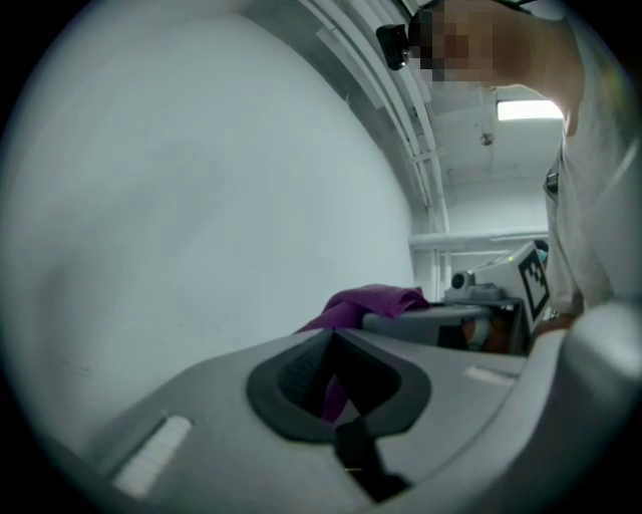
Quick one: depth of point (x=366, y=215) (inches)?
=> About 35.6 inches
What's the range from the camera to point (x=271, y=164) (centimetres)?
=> About 46.1 centimetres
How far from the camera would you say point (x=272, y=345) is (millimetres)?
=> About 81 millimetres
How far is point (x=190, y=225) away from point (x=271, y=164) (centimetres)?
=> About 33.3 centimetres
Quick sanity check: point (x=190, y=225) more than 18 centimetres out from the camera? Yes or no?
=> Yes
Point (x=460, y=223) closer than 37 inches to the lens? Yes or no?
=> No
